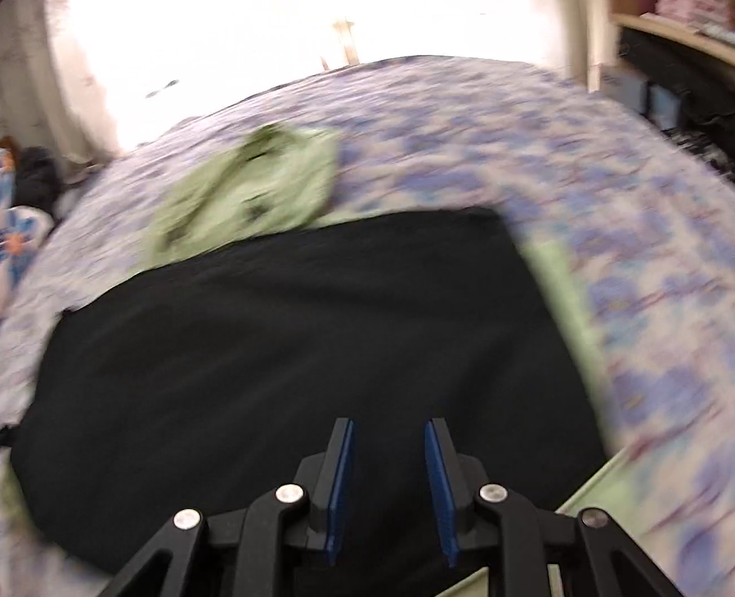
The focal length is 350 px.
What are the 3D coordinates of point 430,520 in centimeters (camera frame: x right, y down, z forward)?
(2.7, 9.8, 12.8)

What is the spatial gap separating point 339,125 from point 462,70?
41.1 centimetres

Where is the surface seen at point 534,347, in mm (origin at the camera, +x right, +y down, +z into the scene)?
(99, 27, 185)

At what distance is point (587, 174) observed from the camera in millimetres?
324

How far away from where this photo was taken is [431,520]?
128 mm

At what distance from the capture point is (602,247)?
24.7 centimetres

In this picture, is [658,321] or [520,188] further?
[520,188]

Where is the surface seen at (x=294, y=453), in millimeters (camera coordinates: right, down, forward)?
(-40, 81, 166)

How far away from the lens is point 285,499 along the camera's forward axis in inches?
2.71

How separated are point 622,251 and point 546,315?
0.125 m

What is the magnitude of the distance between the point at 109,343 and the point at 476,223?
1.143 ft

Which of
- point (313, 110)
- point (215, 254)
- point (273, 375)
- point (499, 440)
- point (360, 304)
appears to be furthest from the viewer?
point (313, 110)

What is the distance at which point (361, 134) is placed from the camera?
47.0cm

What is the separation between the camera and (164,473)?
0.167 m

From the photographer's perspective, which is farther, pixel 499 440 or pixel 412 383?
pixel 412 383

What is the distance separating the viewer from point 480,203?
0.310 metres

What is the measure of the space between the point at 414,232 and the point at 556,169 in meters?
0.218

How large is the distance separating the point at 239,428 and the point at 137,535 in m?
0.109

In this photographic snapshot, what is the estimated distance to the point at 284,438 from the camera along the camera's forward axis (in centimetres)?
17.4

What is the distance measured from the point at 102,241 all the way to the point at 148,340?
1.351 ft

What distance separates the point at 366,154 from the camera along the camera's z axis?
16.62 inches

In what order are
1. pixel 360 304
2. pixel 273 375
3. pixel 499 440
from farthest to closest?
pixel 360 304 > pixel 273 375 > pixel 499 440
